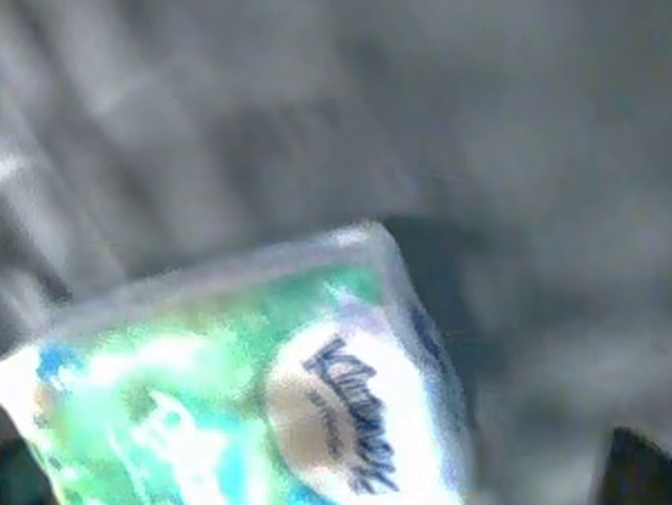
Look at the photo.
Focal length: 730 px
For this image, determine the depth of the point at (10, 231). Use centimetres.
14.5 centimetres
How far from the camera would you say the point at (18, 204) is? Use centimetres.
14.3 centimetres
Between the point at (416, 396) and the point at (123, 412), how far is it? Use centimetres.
5.0 centimetres
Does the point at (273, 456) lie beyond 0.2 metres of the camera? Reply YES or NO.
NO
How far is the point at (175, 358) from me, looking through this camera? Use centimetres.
12.0 centimetres
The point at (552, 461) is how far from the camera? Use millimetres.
137 millimetres
